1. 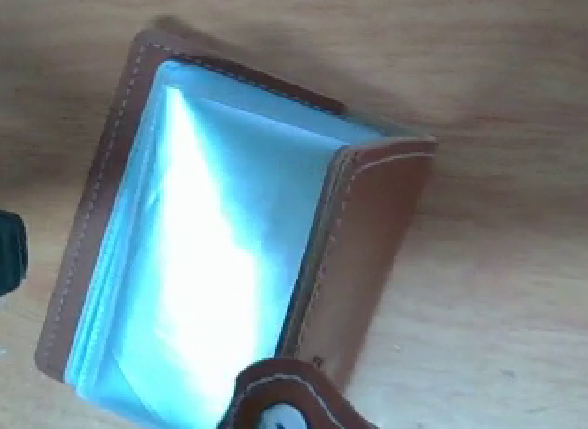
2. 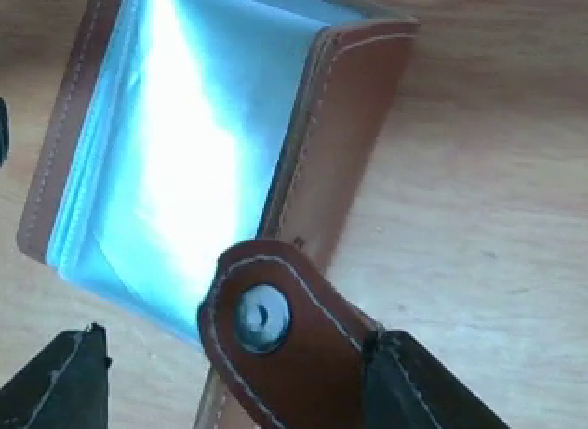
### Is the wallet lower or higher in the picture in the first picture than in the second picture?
Lower.

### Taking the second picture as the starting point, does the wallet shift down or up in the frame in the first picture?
Down.

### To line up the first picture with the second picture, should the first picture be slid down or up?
Up.

